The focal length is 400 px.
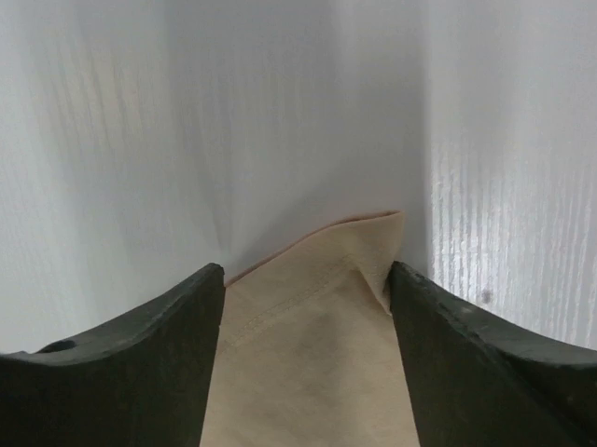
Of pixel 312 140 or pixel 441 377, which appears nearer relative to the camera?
pixel 441 377

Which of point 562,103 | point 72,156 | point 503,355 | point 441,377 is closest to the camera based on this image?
point 503,355

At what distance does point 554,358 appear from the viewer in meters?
0.060

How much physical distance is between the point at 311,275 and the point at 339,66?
0.072 meters

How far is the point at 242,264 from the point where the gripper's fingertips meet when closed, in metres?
0.027

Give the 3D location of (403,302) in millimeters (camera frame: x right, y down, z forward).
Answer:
(34, 25, 128)

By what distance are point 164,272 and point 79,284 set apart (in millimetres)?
40

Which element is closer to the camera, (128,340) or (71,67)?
(128,340)

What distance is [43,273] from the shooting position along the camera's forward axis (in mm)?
173

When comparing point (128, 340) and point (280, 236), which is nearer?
point (128, 340)

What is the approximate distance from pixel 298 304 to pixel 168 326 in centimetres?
6.3

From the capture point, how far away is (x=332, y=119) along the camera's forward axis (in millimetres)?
139

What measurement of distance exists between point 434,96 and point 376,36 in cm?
2.7

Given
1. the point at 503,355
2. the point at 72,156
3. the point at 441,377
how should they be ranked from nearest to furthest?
the point at 503,355
the point at 441,377
the point at 72,156

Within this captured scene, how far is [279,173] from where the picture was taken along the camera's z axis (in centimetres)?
14.7

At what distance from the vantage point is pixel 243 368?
155 mm

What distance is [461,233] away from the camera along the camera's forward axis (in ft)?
0.472

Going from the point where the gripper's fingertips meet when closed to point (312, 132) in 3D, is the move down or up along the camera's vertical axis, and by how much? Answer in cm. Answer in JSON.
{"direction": "up", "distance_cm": 5.0}

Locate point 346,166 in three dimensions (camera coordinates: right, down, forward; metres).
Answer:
(0.017, -0.020, 0.143)

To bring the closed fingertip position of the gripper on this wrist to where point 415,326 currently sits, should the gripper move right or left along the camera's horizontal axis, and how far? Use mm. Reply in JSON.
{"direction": "right", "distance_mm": 31}

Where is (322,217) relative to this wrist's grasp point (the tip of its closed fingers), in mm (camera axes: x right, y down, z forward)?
(6, -20, 0)

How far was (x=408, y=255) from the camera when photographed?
14.9 cm

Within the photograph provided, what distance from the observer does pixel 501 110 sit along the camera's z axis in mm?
131

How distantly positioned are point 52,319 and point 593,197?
222 millimetres

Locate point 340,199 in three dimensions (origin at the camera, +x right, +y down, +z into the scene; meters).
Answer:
(0.016, -0.009, 0.147)

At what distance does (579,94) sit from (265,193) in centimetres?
11.0

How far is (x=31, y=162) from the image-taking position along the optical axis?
160 millimetres
